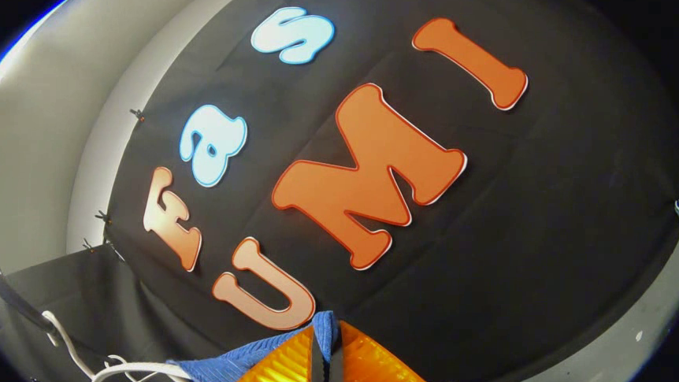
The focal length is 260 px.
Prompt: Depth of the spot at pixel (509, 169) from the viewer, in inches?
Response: 18.8

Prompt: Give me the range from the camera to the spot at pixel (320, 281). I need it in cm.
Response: 58.1

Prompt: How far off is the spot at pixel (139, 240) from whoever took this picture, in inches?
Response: 28.4

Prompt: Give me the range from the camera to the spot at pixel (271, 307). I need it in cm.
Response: 61.2

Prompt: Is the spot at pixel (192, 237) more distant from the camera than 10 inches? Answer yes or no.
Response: yes

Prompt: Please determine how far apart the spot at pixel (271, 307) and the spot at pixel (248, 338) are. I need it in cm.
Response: 19.9

